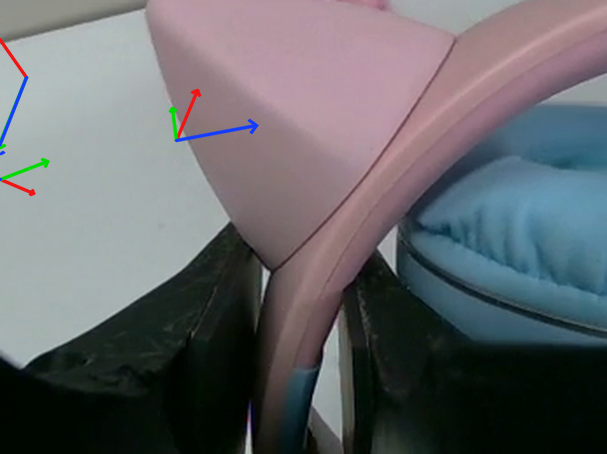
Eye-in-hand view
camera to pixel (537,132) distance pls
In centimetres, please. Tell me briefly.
Pixel (537,132) sits 12 cm from the camera.
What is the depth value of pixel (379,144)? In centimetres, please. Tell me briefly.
The camera is separated from pixel (379,144) by 10 cm.
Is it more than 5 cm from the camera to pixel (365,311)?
Yes
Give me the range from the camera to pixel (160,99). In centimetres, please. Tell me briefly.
The estimated depth of pixel (160,99) from the camera is 66 cm.
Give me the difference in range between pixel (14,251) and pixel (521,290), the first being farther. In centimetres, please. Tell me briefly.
The difference in camera distance, pixel (14,251) minus pixel (521,290), is 48 cm.
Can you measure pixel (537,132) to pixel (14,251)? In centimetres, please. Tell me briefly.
The segment joining pixel (537,132) and pixel (14,251) has a length of 55 cm.
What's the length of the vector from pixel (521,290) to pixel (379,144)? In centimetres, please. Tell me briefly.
As the crow flies, pixel (521,290) to pixel (379,144) is 3 cm.
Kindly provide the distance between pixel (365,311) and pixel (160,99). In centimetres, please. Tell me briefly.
Taking depth into account, pixel (365,311) and pixel (160,99) are 60 cm apart.
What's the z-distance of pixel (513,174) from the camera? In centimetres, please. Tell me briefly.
Pixel (513,174) has a depth from the camera of 11 cm.
